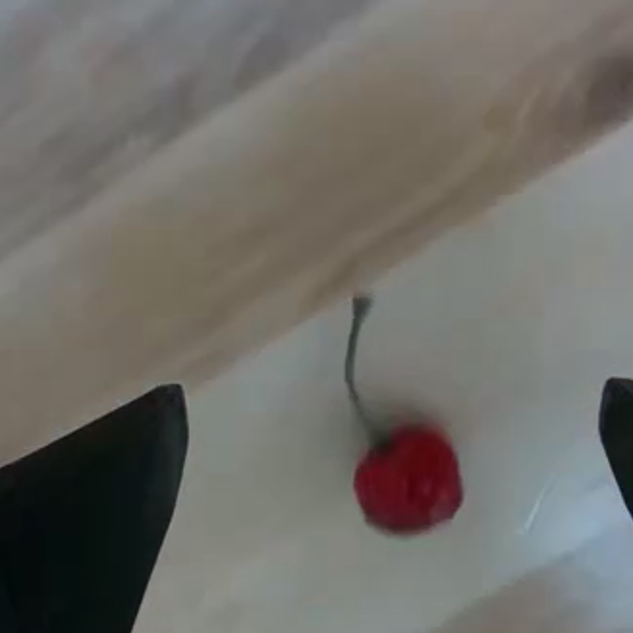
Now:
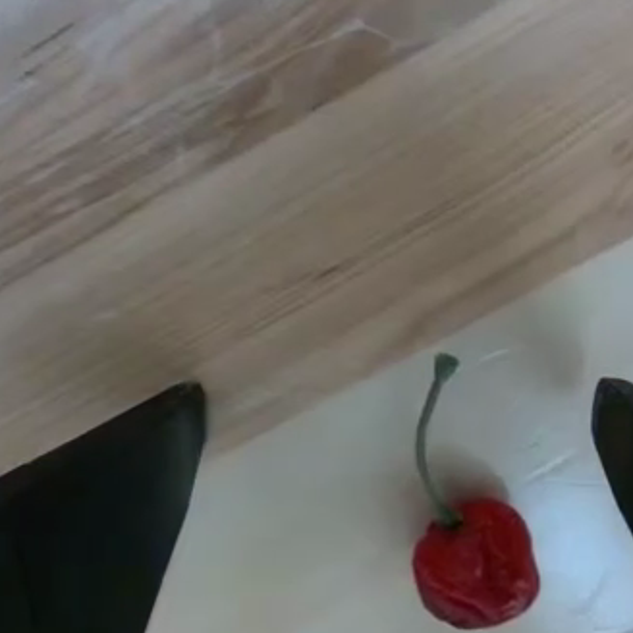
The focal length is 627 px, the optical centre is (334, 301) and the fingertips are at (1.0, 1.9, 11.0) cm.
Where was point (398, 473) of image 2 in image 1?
[335, 405]
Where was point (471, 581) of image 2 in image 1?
[402, 494]
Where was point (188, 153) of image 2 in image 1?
[137, 138]
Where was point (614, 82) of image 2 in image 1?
[484, 59]
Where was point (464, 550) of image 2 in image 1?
[394, 469]
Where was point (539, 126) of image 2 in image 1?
[426, 99]
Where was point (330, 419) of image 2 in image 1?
[273, 360]
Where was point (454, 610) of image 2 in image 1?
[391, 519]
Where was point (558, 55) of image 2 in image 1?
[435, 40]
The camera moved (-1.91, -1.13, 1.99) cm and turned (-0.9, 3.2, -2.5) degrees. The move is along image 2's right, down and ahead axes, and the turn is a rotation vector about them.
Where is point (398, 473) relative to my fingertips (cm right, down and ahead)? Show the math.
In image 1: (335, 405)
Lens distortion: small
With the camera's turn undone = (335, 405) rotated by (0.9, -3.2, 2.5) degrees = (296, 394)
Parallax in x = 296 - 398 = -102 px
Pixels from centre = 296 - 334 = -38 px
Depth = (focal length * move right - pixels from centre * move ahead) / parallax = (627 * (-1.91) - (-38) * 1.99) / (-102) = (-1197.57 - (-75.62)) / (-102) = -1121.95 / (-102) = 11.0 cm
Right of the camera = (x - centre x) * depth / focal length = (398 - 334) * 11.0 / 627 = 1.1 cm
Down from the camera = (y - centre y) * depth / focal length = (473 - 301) * 11.0 / 627 = 3.0 cm
From the fingertips = (right, down, depth) - fingertips = (1.1, 3.0, 11.0) - (1.0, 1.9, 11.0) = (0.1, 1.1, 0.0) cm
Between the fingers? maybe
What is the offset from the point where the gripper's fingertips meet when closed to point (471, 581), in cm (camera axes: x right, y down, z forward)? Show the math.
In image 1: (402, 494)
Lens distortion: small
With the camera's turn undone = (402, 494) rotated by (0.9, -3.2, 2.5) degrees = (358, 484)
Parallax in x = 358 - 471 = -113 px
Pixels from centre = 358 - 334 = 24 px
Depth = (focal length * move right - pixels from centre * move ahead) / parallax = (627 * (-1.91) - 24 * 1.99) / (-113) = (-1197.57 - 47.76) / (-113) = -1245.33 / (-113) = 11.0 cm
Right of the camera = (x - centre x) * depth / focal length = (471 - 334) * 11.0 / 627 = 2.4 cm
Down from the camera = (y - centre y) * depth / focal length = (581 - 301) * 11.0 / 627 = 4.9 cm
From the fingertips = (right, down, depth) - fingertips = (2.4, 4.9, 11.0) - (1.0, 1.9, 11.0) = (1.4, 3.0, 0.0) cm
Between the fingers? no
